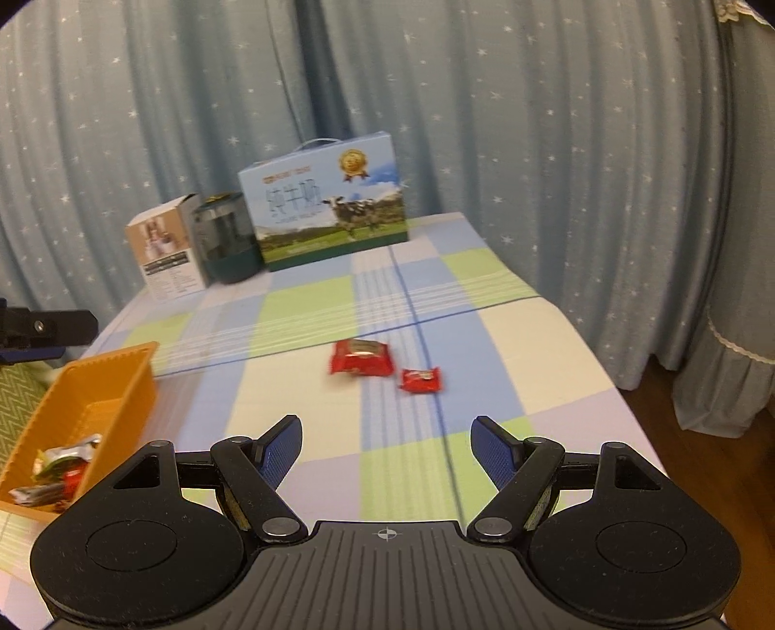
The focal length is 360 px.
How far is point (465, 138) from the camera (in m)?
0.740
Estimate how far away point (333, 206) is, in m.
0.614
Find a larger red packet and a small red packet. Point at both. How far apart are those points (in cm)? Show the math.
Larger red packet: at (361, 357), depth: about 37.0 cm
Small red packet: at (420, 380), depth: about 34.5 cm
Gap in the image plane: about 6.1 cm
Depth gap = 37.0 - 34.5 = 2.5 cm
Straight-line distance = sqrt(gap in the image plane^2 + depth gap^2) = sqrt(6.1^2 + 2.5^2) = 6.6 cm
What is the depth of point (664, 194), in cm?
75.0
